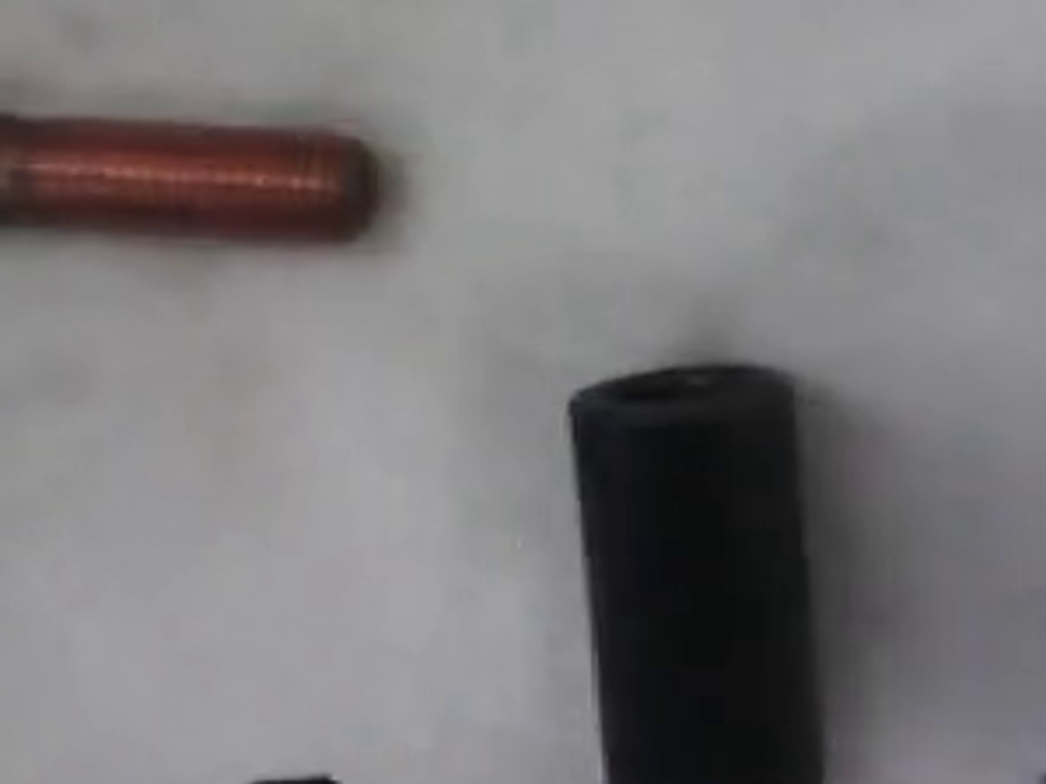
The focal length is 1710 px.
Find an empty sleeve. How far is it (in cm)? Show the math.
Location: (697, 600)
Edge pixels: (588, 615), (814, 593)
Size in the image = √((814 − 588)² + (615 − 593)²) = 227 px
Real size ≈ 1.7 cm
Depth = focal length × real size / size in the image = 1710 × 1.7 / 227 = 12.8 cm
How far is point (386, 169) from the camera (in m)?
0.141
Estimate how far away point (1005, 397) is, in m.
0.136
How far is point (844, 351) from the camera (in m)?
0.137
